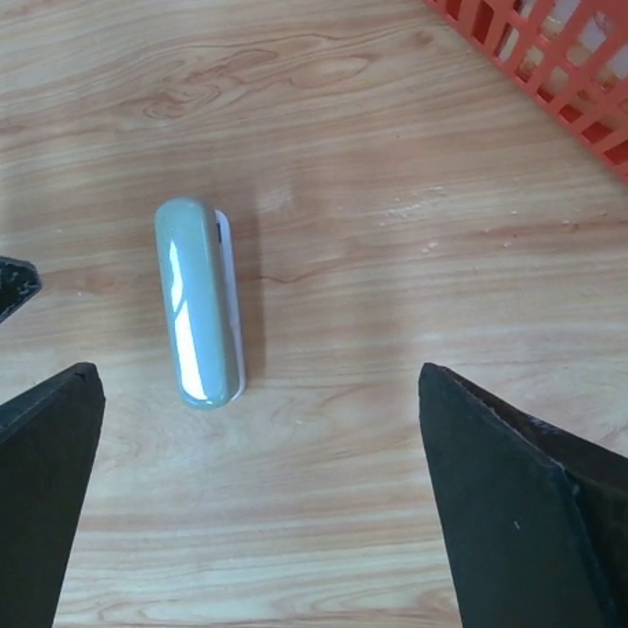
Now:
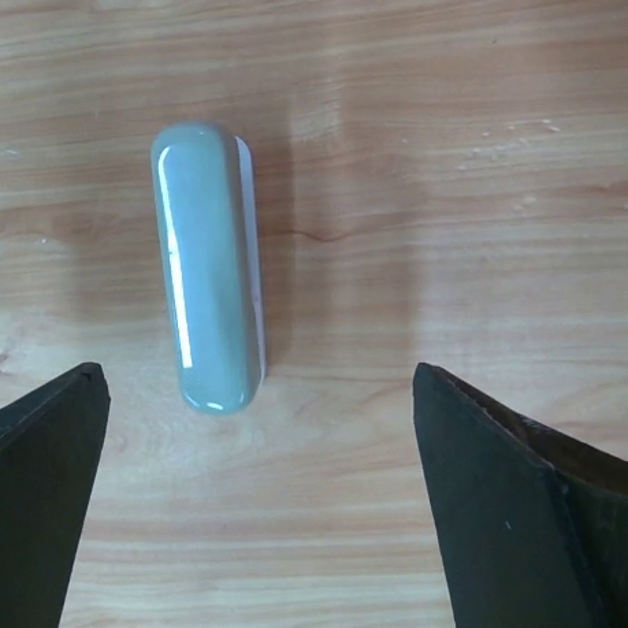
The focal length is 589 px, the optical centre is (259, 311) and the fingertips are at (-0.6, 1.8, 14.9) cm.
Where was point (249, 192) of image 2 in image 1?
[228, 248]
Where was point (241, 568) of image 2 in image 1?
[232, 550]
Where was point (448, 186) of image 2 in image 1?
[373, 238]
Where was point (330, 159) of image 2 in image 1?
[287, 223]
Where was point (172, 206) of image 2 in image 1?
[168, 256]
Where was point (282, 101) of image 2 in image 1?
[251, 185]
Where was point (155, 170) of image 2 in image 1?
[156, 232]
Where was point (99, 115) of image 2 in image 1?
[122, 202]
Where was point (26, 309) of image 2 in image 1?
[65, 346]
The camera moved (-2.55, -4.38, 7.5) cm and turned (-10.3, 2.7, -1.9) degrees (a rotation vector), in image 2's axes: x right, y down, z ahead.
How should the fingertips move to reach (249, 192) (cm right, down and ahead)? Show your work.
Match in image 1: (228, 248)
Lens distortion: small
Corrected for the turn = (228, 248) rotated by (10.3, -2.7, 1.9) degrees = (202, 136)
Parallax in y = 136 - 192 = -56 px
Pixels from centre = 136 - 311 = -175 px
Depth = (focal length · move down - pixels from centre · move ahead) / parallax = (589 · (-4.38) - (-175) · 7.5) / (-56) = (-2579.82 - (-1312.5)) / (-56) = -1267.32 / (-56) = 22.6 cm
Right of the camera = (x - centre x) · depth / focal length = (249 - 259) · 22.6 / 589 = -0.4 cm
Down from the camera = (y - centre y) · depth / focal length = (192 - 311) · 22.6 / 589 = -4.6 cm
From the fingertips = (right, down, depth) - fingertips = (-0.4, -4.6, 22.6) - (-0.6, 1.8, 14.9) = (0.2, -6.4, 7.7) cm
Would the fingertips close on that exact spot? no
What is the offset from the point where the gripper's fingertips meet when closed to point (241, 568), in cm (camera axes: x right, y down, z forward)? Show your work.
Match in image 1: (232, 550)
Lens distortion: small
Corrected for the turn = (232, 550) rotated by (10.3, -2.7, 1.9) degrees = (200, 433)
Parallax in y = 433 - 568 = -135 px
Pixels from centre = 433 - 311 = 122 px
Depth = (focal length · move down - pixels from centre · move ahead) / parallax = (589 · (-4.38) - 122 · 7.5) / (-135) = (-2579.82 - 915) / (-135) = -3494.82 / (-135) = 25.9 cm
Right of the camera = (x - centre x) · depth / focal length = (241 - 259) · 25.9 / 589 = -0.8 cm
Down from the camera = (y - centre y) · depth / focal length = (568 - 311) · 25.9 / 589 = 11.3 cm
From the fingertips = (right, down, depth) - fingertips = (-0.8, 11.3, 25.9) - (-0.6, 1.8, 14.9) = (-0.2, 9.5, 11.0) cm
Would the fingertips close on that exact spot? no
